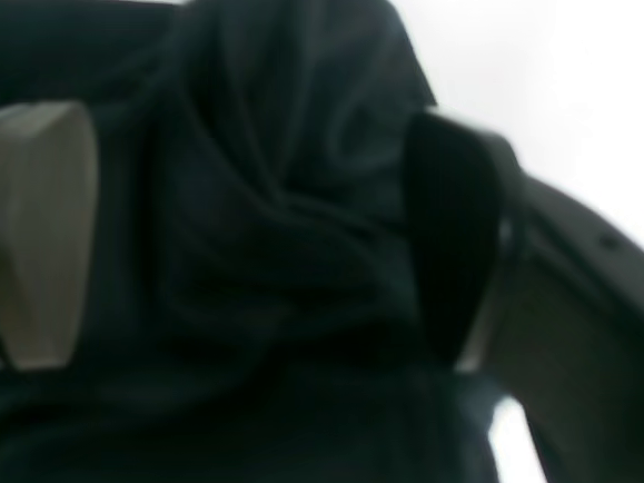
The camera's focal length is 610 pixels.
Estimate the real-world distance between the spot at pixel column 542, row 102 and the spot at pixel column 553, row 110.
6 millimetres.
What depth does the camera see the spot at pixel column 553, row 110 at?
291 millimetres.
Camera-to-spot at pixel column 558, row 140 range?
290 millimetres.
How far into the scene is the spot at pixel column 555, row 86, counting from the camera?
292 millimetres.
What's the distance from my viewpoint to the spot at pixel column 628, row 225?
295 millimetres.
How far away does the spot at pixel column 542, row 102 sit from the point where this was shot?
290 millimetres.
